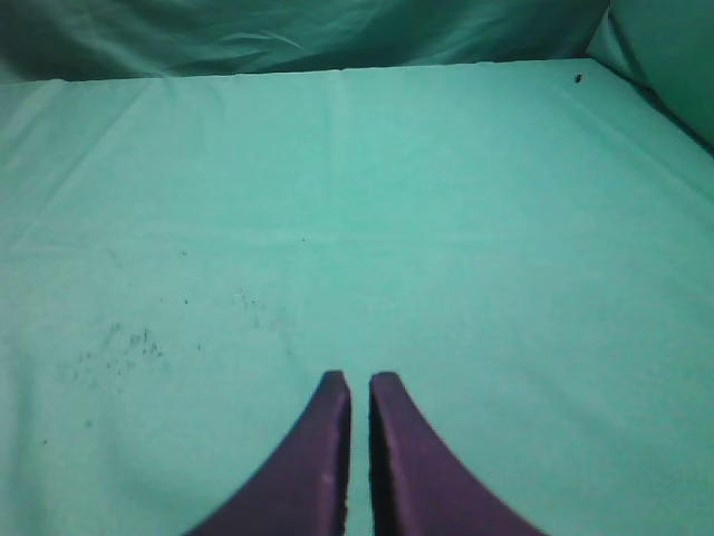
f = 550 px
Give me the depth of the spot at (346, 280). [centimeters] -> 35.4
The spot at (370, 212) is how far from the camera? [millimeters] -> 415
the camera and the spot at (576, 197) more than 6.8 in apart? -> yep
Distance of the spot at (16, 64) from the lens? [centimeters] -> 70.9
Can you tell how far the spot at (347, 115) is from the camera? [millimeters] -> 556
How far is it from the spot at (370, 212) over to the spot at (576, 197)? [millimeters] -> 157
